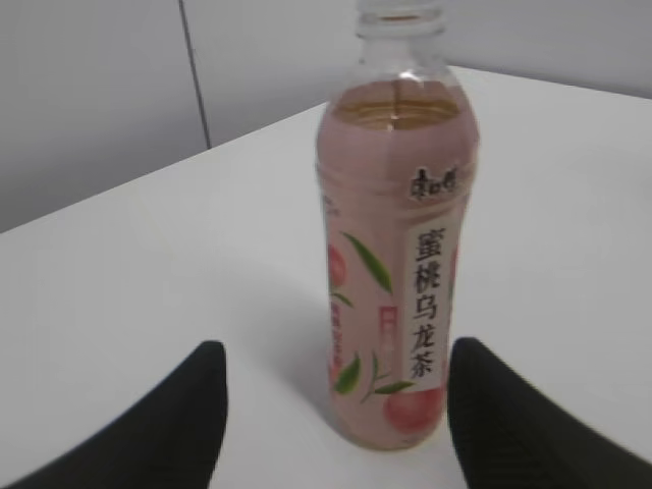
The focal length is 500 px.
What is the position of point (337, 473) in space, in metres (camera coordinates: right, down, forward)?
(0.006, 0.114, 0.235)

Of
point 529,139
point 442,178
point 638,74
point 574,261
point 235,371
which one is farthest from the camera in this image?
point 638,74

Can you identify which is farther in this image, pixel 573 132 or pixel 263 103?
pixel 263 103

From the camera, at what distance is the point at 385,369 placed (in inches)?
8.71

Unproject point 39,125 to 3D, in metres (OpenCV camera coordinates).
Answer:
(-0.294, -0.105, 0.518)

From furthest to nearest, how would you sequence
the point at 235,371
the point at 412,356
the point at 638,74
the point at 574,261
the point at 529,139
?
the point at 638,74
the point at 529,139
the point at 574,261
the point at 235,371
the point at 412,356

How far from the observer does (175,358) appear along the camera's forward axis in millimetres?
307

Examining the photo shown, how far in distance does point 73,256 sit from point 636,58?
714 millimetres

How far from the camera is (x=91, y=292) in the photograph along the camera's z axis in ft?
1.220

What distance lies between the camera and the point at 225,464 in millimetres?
243

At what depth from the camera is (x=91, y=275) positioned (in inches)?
15.41

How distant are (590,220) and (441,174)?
0.941 feet

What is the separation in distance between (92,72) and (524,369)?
0.502m

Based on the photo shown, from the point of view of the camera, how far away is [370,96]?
0.174 m

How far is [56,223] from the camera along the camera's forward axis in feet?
1.523

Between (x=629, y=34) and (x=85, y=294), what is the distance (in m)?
0.714

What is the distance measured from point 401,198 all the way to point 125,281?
276mm

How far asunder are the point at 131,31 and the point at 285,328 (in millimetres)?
404

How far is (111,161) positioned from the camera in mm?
581

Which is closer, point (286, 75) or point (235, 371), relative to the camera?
point (235, 371)

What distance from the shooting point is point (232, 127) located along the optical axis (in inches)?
26.73

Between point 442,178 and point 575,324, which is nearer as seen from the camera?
point 442,178

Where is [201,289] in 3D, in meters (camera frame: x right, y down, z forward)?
(-0.091, 0.045, 0.366)
